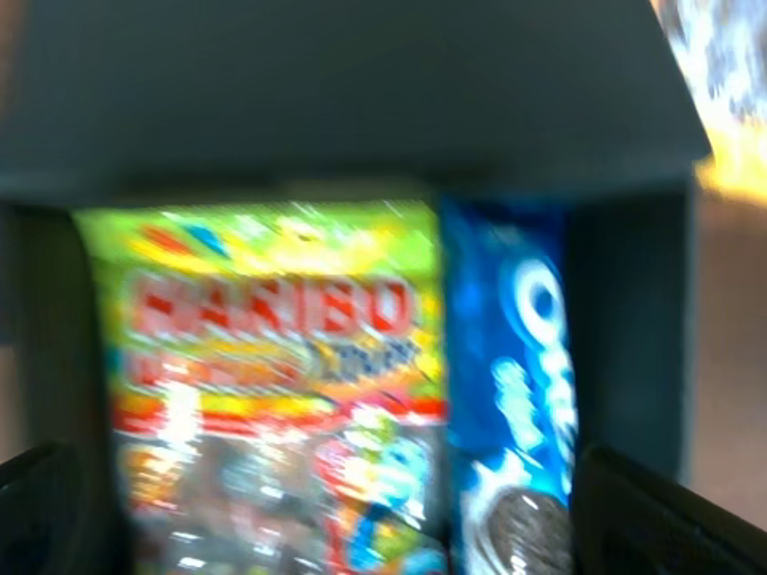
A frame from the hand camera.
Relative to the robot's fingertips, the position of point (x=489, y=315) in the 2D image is higher.
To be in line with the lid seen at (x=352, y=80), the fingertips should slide 0.9 centimeters to the right.
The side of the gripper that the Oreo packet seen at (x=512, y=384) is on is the right.
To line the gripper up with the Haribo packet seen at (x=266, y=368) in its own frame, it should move 2.1 centimeters to the left and 4.1 centimeters down.
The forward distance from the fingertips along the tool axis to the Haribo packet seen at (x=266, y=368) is 9.1 centimeters.
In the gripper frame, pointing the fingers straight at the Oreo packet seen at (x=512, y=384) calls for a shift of 6.7 centimeters to the right and 3.8 centimeters down.
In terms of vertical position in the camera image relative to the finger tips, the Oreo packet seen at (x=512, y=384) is further up.
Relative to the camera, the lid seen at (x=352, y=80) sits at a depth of 14.3 centimeters.
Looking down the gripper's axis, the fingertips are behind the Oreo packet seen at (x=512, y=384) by 7.8 centimeters.
